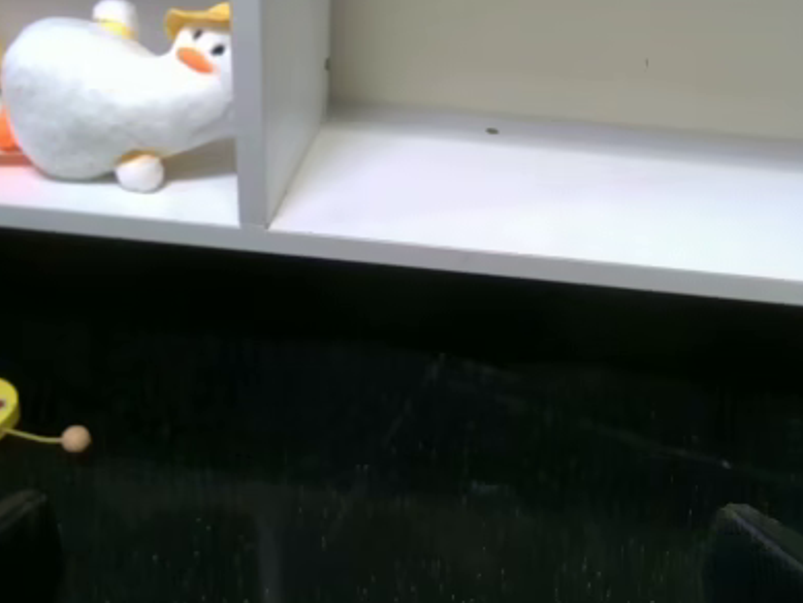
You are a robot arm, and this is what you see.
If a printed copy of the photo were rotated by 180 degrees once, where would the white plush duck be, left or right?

right

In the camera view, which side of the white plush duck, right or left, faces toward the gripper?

right

